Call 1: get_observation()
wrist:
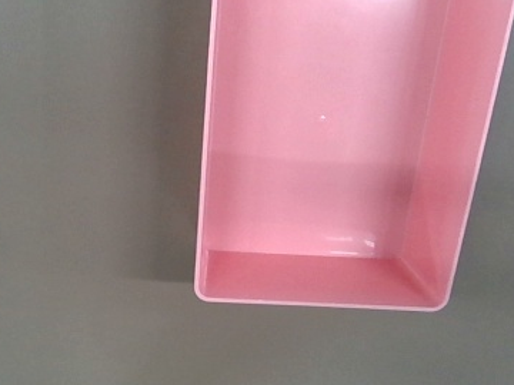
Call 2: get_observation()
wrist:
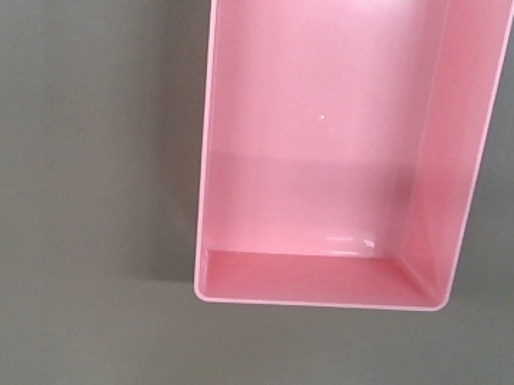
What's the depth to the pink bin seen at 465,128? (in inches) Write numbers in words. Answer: twenty inches
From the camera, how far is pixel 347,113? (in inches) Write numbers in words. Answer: twenty-three inches
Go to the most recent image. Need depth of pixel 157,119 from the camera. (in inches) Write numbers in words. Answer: twenty-two inches
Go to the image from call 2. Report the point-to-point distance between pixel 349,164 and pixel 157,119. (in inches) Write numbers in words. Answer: eight inches
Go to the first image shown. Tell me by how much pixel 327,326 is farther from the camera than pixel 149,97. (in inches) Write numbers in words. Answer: four inches
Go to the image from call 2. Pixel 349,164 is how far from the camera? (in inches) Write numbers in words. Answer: twenty-three inches
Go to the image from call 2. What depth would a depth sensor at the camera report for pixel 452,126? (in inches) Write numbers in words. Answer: twenty-one inches
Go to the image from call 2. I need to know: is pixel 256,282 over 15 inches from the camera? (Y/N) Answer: Y
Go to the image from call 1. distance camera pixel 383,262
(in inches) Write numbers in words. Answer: twenty-four inches
